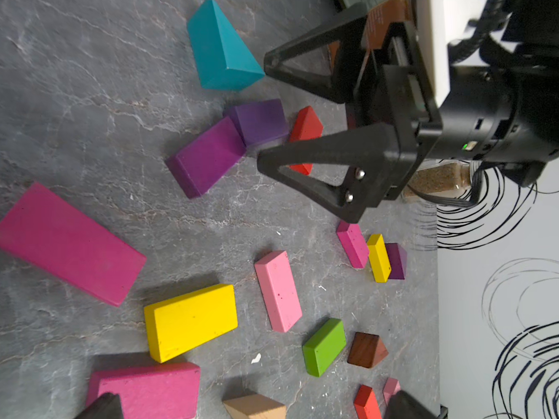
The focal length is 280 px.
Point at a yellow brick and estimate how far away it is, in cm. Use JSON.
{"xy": [185, 320], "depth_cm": 17.3}
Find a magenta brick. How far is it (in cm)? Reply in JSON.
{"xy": [210, 155], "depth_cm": 19.2}
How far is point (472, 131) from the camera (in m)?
0.179
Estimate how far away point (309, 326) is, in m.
0.292
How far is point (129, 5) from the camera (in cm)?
17.1
